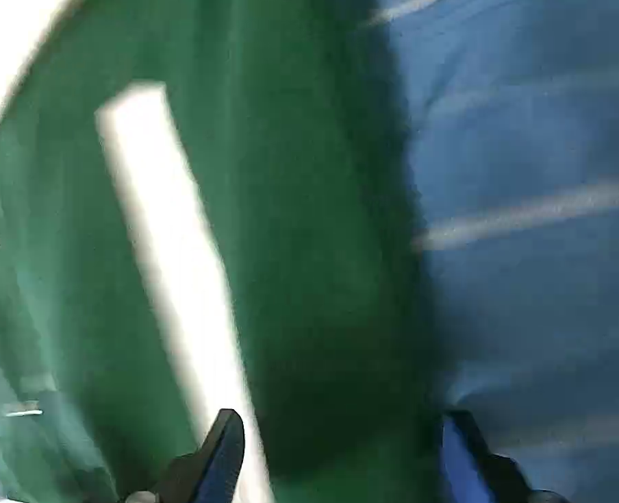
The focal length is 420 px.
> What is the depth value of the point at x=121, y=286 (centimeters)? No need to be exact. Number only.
13
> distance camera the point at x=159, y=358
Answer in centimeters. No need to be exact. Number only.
13
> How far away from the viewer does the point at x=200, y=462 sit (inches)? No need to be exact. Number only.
3
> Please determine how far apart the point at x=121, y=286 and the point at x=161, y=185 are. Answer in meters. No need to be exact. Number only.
0.04
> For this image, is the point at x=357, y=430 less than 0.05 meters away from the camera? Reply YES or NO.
NO
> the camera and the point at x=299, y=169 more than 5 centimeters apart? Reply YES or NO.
YES
